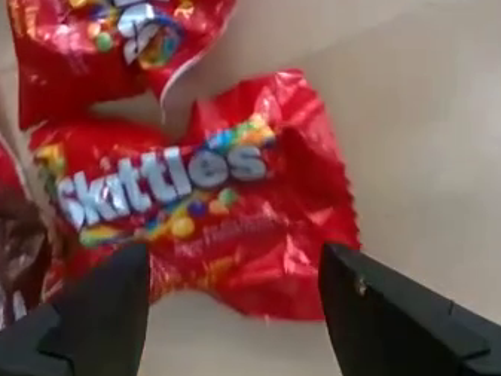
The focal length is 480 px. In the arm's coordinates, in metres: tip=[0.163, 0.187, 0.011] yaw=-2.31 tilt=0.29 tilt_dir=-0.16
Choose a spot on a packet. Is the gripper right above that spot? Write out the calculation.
Packet: at (234, 198)
Going straight down, the gripper lands at: (244, 254)
Offset right in the picture ~ -0.002 m
Offset up in the picture ~ 0.014 m
Picture right, in the arm's axes = (cos(yaw), sin(yaw)) = (cos(-2.31), sin(-2.31)) = (-0.674, -0.739)
Picture up, in the arm's axes = (-sin(yaw), cos(yaw)) = (0.739, -0.674)
Move = offset right * picture right + offset up * picture up = -0.002 * (-0.674, -0.739) + 0.014 * (0.739, -0.674) = (0.012, -0.008) m
New position = tip + move = (0.163, 0.187) + (0.012, -0.008) = (0.175, 0.179) m
Distance to move = sqrt(0.012**2 + (-0.008)**2) = 0.014 m
Lined up (within 0.02 m)? 0.014 < 0.02, so yes
